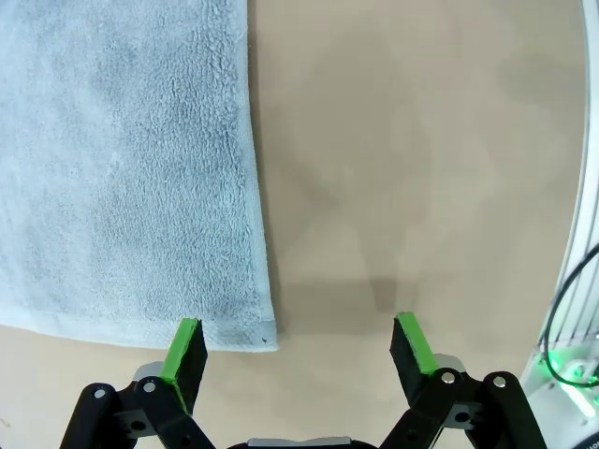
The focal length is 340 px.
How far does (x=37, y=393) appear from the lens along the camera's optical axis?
0.204m

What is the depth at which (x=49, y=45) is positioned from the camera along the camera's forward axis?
0.386 feet

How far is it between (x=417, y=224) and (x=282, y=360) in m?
0.096

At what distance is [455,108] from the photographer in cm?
12.3

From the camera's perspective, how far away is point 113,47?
0.120 m

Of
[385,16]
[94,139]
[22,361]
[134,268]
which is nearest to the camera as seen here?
[385,16]

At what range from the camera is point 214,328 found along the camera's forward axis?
0.163 m

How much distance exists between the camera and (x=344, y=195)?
0.138 m

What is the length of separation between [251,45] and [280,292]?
4.23 inches

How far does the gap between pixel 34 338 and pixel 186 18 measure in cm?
22.6

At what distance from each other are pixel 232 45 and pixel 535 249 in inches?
6.61

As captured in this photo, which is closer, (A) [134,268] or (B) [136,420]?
(B) [136,420]

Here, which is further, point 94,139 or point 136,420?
point 94,139

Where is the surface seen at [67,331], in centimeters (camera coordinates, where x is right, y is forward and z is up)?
(-14.5, 17.3, -6.4)

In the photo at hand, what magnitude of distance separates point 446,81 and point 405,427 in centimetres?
12.4

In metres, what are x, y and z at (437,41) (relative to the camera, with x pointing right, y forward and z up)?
(0.056, 0.114, 0.076)

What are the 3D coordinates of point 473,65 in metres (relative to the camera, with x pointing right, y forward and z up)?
(0.073, 0.116, 0.068)

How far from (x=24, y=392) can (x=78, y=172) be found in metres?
0.234

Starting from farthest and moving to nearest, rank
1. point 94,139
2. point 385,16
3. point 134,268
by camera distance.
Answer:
point 134,268
point 94,139
point 385,16

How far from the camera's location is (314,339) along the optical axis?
16.2cm

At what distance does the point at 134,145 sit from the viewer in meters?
0.134

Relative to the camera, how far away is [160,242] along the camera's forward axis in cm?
14.9

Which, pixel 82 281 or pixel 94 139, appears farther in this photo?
pixel 82 281
